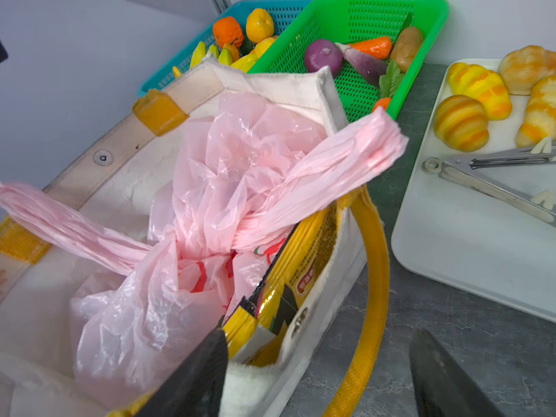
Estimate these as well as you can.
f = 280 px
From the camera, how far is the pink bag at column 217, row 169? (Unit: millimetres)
I'd estimate 224 mm.

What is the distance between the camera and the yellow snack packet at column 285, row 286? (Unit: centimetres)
Roughly 14.2 cm from the viewpoint.

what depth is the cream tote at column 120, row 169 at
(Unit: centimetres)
About 29.5 cm.

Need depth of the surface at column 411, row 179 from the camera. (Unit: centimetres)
Somewhere near 36.4 cm.

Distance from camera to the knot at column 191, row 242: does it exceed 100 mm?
yes

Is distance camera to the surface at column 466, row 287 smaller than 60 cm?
yes

